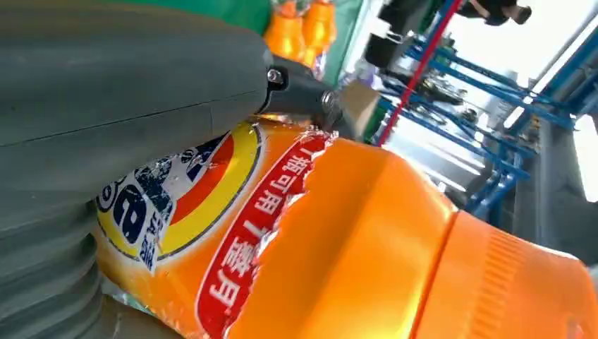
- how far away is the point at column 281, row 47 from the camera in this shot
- Depth: 48.9 cm.
